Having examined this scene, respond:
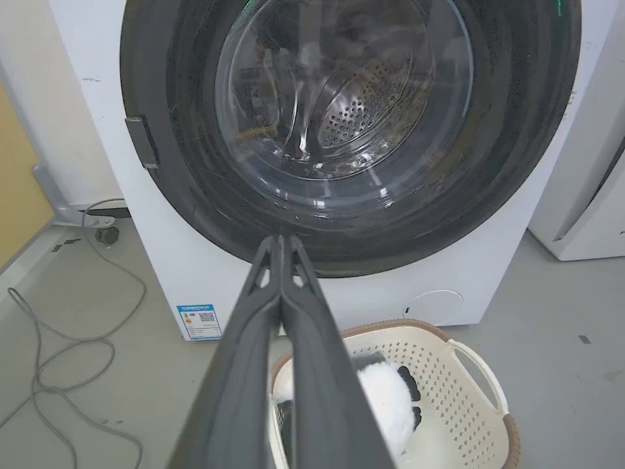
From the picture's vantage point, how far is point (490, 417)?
17.05 inches

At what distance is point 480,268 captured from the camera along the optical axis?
1.863ft

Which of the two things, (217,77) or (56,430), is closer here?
(217,77)

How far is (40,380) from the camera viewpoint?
61.0cm

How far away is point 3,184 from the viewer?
0.765 metres

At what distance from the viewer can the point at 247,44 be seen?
349 mm

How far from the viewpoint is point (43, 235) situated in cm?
94.0

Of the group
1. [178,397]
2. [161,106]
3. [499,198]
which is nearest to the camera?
[161,106]

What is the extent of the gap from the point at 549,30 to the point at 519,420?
580 millimetres

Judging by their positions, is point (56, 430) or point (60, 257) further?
point (60, 257)

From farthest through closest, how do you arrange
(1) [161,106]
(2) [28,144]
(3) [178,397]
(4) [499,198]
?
(2) [28,144] > (3) [178,397] > (4) [499,198] > (1) [161,106]

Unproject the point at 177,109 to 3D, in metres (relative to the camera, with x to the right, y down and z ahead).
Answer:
(-0.155, -0.142, 0.347)

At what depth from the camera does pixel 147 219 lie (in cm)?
45.3

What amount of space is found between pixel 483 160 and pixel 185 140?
36.7cm

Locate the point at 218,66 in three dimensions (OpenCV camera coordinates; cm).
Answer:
(-10.8, -19.3, 35.1)

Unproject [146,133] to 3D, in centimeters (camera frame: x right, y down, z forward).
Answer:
(-18.8, -11.4, 34.2)

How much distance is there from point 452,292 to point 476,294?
0.167 ft

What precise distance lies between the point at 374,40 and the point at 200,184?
27.3 cm

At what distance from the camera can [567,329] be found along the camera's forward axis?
690 millimetres

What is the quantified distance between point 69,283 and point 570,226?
4.314 ft

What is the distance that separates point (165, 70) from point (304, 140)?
7.71 inches

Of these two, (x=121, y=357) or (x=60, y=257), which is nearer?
(x=121, y=357)

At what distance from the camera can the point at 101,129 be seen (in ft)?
1.200
